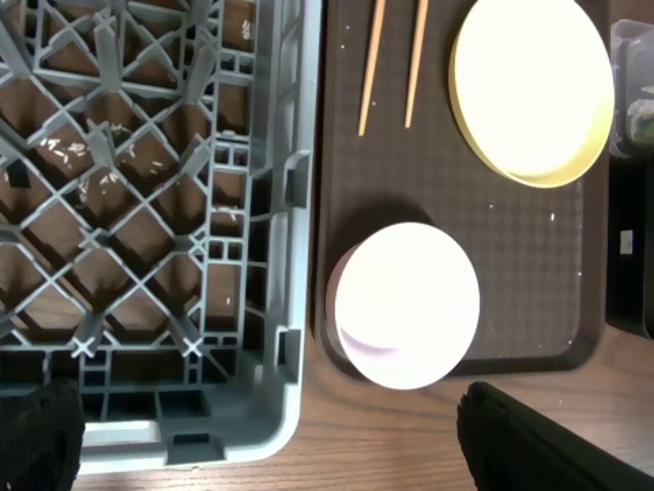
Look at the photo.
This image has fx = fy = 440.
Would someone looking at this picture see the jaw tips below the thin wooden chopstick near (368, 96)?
yes

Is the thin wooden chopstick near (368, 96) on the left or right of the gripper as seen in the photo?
right

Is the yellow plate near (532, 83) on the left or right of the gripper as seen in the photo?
right

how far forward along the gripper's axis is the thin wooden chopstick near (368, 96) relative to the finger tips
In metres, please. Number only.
0.306

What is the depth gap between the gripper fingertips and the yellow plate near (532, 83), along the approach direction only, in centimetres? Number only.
36.6

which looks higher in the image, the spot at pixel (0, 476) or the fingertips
the fingertips

